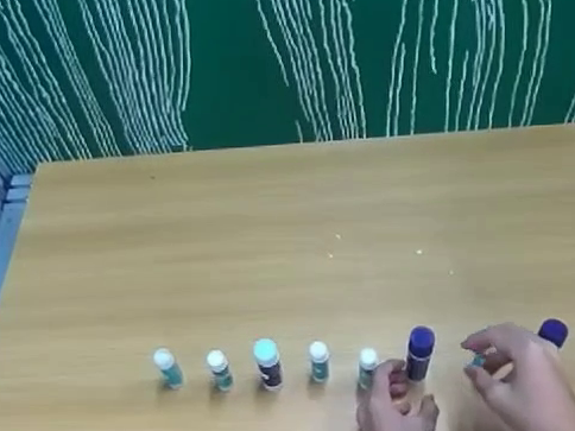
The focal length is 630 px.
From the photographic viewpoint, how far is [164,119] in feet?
3.011

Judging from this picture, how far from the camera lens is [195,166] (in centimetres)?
94.6

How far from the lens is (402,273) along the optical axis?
809 mm

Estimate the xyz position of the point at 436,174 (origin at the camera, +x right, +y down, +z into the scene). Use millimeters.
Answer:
(209, -59, 892)

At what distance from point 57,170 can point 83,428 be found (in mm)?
431

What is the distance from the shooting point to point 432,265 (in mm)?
811

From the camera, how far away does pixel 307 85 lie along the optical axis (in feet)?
2.847

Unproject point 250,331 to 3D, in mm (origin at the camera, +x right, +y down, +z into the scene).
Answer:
(-47, 145, 784)

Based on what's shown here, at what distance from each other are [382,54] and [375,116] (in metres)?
0.110

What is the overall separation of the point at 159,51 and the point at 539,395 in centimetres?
59.7

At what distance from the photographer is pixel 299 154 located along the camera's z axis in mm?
946

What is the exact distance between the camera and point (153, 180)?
3.061 ft

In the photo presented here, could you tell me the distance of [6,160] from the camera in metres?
0.981

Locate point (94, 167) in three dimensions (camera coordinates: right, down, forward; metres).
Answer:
(-0.303, -0.076, 0.971)

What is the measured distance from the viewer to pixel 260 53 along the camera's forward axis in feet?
2.683
